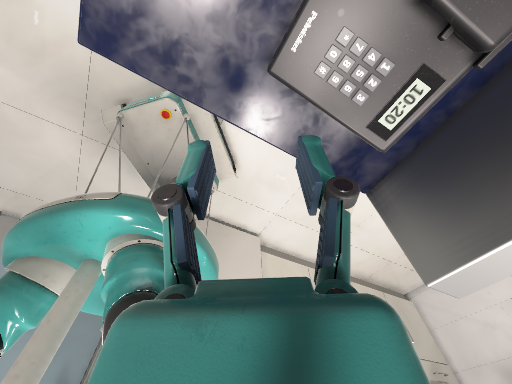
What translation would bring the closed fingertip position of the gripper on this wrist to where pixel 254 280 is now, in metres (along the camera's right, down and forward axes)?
(0.000, 0.040, -0.073)

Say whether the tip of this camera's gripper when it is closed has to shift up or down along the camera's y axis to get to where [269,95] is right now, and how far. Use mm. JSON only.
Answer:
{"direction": "up", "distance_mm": 129}

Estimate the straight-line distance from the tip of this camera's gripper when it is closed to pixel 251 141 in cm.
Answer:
119.8

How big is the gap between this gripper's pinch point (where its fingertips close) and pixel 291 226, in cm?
166.8

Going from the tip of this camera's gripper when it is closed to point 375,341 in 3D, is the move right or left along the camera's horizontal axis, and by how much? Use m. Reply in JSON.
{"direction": "right", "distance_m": 0.025}

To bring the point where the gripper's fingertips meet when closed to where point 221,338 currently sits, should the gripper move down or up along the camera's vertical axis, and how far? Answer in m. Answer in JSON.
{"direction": "down", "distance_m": 0.047}

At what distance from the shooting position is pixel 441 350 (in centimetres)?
203.3

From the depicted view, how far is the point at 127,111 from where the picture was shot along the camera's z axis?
0.964 meters

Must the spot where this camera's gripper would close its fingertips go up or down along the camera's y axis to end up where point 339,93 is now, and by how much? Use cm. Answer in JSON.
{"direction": "up", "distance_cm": 11.3}

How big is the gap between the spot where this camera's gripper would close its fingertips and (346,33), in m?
0.234

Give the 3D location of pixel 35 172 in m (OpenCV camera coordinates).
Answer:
(-1.366, -0.121, 1.390)

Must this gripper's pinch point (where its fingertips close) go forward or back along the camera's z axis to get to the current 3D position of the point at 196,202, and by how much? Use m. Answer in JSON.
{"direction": "back", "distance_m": 0.024}

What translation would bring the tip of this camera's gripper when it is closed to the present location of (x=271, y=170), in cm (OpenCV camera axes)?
(9.9, -12.1, 129.3)

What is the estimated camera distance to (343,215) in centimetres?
9.6

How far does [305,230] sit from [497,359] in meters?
1.764

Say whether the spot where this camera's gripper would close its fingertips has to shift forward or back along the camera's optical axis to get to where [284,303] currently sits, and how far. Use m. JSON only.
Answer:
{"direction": "back", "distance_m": 0.082}

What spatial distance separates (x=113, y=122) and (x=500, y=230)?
1.297m

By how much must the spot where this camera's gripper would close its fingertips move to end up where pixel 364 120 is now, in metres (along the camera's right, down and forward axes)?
(0.147, -0.081, 0.168)

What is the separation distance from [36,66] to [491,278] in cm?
167.3

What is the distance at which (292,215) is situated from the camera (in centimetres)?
168.1
